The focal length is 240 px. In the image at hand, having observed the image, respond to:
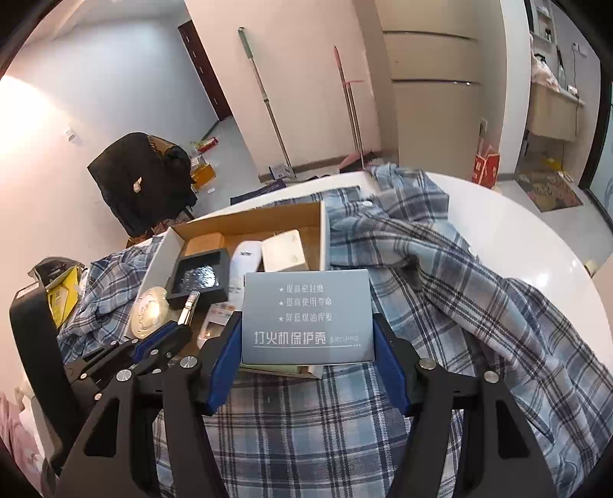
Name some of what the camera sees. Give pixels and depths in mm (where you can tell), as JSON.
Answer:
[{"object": "cardboard box", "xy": [245, 222], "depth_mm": 296}, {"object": "plaid shirt", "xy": [441, 276], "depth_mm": 182}, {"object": "round white table", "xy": [536, 245]}]

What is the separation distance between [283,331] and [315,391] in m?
0.11

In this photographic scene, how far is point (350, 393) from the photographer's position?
0.566ft

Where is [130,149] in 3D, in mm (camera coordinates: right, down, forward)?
(-1042, -631, 1003)

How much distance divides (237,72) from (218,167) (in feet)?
4.18

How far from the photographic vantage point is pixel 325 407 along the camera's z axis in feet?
0.56

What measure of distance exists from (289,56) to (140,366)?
1.56 meters

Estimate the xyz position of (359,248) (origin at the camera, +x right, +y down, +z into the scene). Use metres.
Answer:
(0.057, -0.008, 0.246)

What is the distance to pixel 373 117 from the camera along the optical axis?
1334mm

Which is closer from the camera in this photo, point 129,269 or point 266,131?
point 129,269

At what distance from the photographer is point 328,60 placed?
1046 millimetres

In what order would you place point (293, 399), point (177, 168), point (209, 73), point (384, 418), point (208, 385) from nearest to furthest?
point (208, 385) < point (384, 418) < point (293, 399) < point (177, 168) < point (209, 73)

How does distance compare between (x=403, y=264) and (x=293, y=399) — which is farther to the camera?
(x=403, y=264)

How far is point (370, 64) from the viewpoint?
3.318 feet

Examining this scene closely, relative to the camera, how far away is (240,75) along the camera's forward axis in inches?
43.56

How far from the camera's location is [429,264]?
183mm

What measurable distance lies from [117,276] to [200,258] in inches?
9.07

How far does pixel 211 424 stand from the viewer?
17.6 cm
